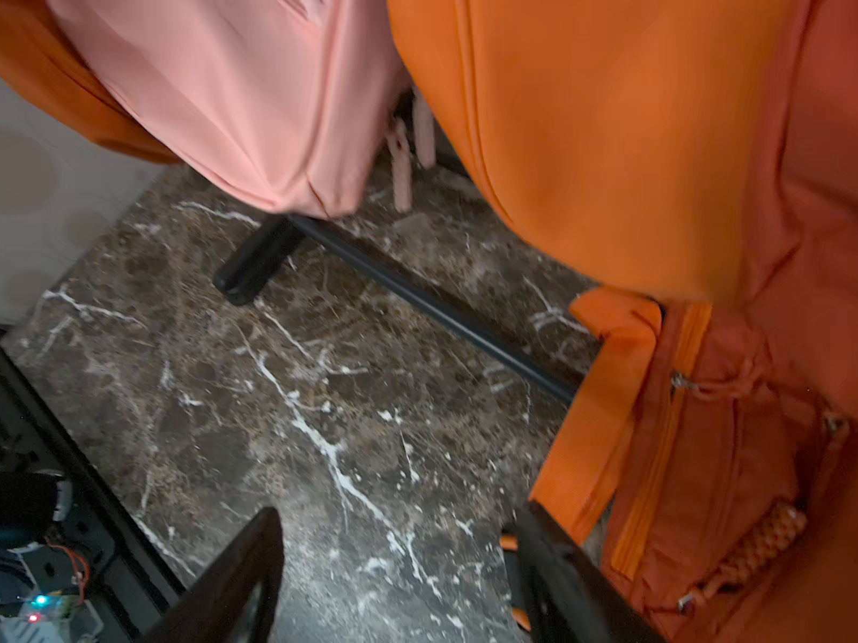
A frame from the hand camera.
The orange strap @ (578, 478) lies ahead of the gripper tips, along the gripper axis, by 5.4 in.
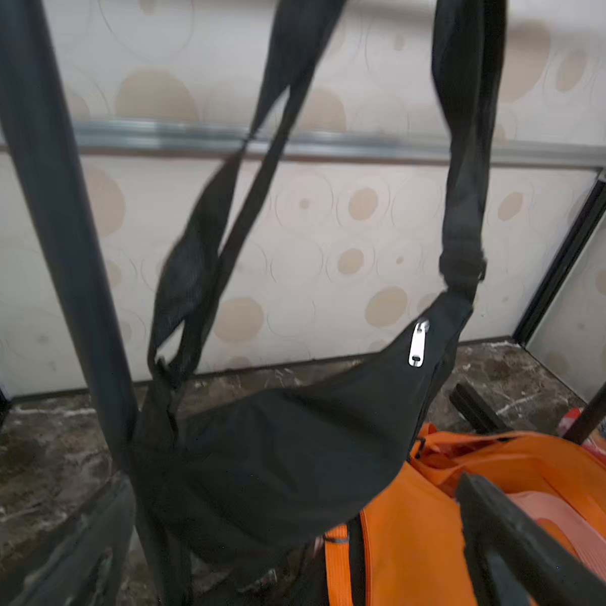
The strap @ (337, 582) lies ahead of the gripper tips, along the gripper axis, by 5.3 in.
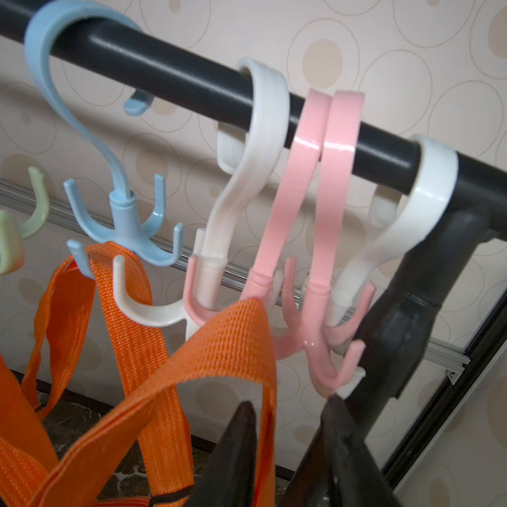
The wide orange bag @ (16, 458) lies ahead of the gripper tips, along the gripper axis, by 1.0 in.
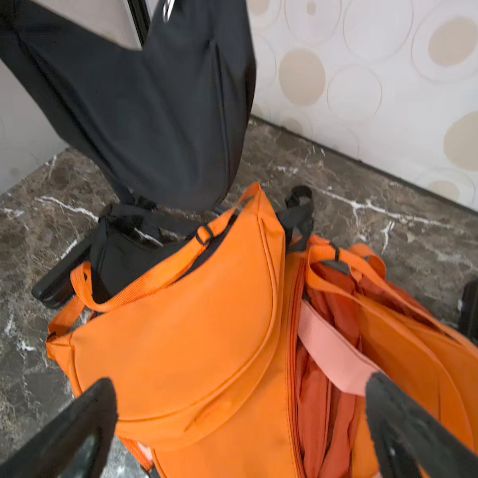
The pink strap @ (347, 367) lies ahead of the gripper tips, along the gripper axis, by 4.7 in.
